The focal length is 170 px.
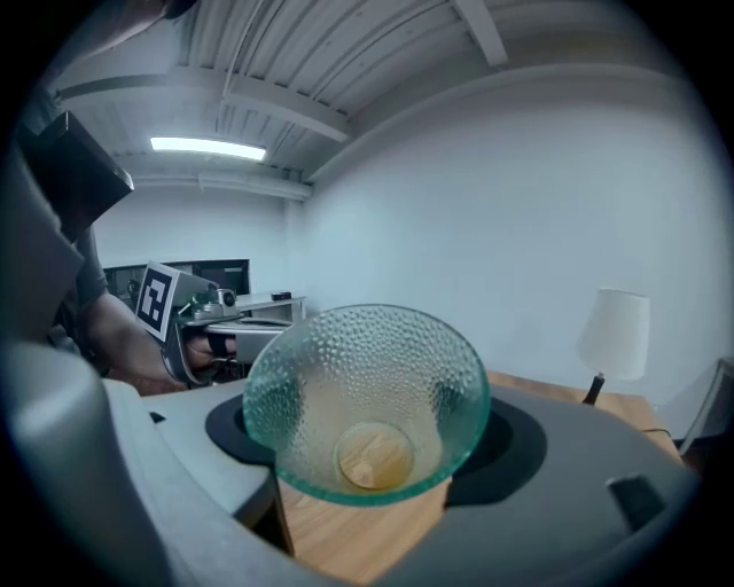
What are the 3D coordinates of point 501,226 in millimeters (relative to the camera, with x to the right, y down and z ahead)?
(856, -399, 903)

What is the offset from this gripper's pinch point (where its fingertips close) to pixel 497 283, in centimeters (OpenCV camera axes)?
(85.4, -8.8, 86.7)

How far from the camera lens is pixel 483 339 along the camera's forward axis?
42.00 inches

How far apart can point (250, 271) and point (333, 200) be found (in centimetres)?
187.7

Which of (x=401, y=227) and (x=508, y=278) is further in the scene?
(x=401, y=227)

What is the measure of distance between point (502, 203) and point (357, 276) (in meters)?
1.50

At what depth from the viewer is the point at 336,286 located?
88.19 inches

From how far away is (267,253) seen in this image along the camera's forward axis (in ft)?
9.25

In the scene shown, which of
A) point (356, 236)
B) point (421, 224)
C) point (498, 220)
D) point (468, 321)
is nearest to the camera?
point (498, 220)

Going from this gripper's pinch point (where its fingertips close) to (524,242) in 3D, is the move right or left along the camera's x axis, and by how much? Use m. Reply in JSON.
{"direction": "right", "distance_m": 0.964}

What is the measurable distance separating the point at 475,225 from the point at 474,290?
1.470 feet

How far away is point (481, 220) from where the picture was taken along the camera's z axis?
0.99 metres

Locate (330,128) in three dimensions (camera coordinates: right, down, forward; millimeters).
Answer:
(-383, -1705, 1431)

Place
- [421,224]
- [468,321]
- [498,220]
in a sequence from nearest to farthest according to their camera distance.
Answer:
[498,220]
[468,321]
[421,224]

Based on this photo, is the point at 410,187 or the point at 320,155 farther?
the point at 320,155

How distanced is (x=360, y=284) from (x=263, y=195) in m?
2.49

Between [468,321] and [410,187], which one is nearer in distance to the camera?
[468,321]

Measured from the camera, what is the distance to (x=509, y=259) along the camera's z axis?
89.9 centimetres

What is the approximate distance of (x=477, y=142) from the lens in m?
0.87

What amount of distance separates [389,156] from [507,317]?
5.510 feet

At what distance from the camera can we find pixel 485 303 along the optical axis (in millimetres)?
1041

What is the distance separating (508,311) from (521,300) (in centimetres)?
10.5

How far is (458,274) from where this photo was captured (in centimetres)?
116.2

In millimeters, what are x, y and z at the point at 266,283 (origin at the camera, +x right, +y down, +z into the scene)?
(-1806, -98, 2869)

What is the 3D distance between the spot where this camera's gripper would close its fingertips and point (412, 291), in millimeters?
1406

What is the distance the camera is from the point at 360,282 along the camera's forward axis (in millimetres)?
1902

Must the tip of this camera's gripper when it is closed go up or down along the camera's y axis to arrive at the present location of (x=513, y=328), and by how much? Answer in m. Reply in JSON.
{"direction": "down", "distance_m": 0.203}
